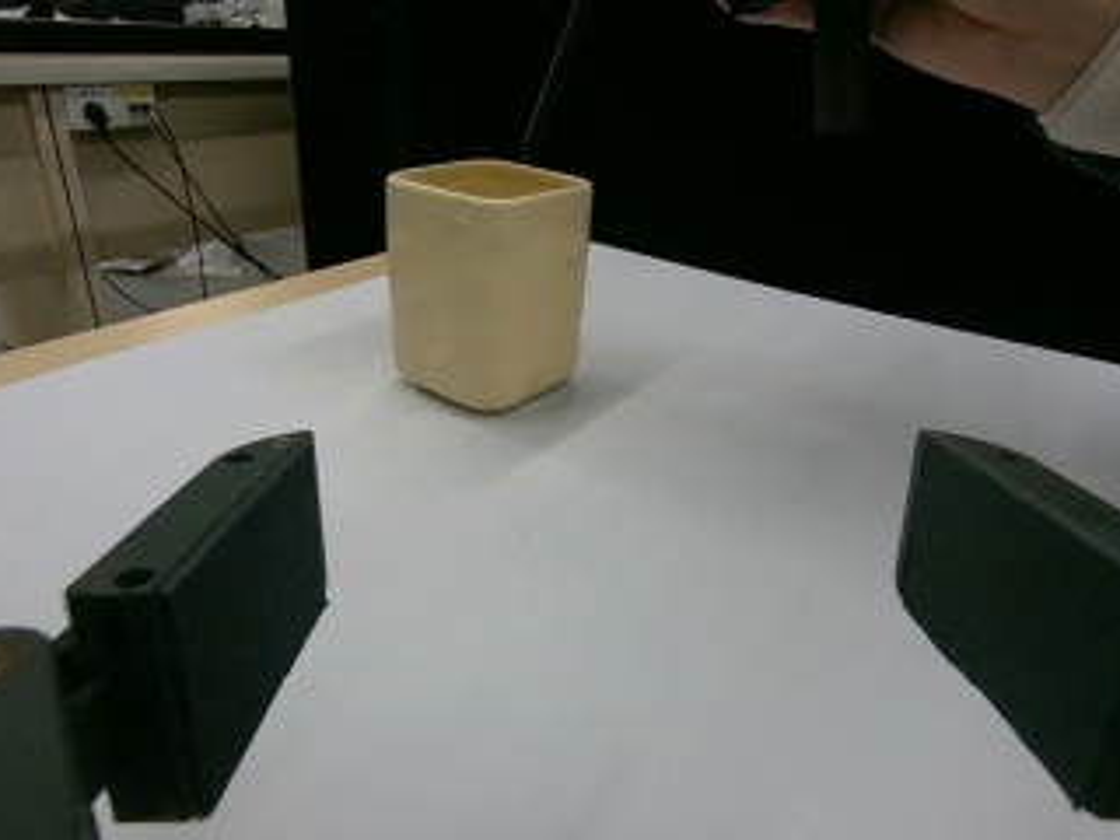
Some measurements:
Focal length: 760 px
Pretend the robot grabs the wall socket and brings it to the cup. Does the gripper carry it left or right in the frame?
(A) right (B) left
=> A
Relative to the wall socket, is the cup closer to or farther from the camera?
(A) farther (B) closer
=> B
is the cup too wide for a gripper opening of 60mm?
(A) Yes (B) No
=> A
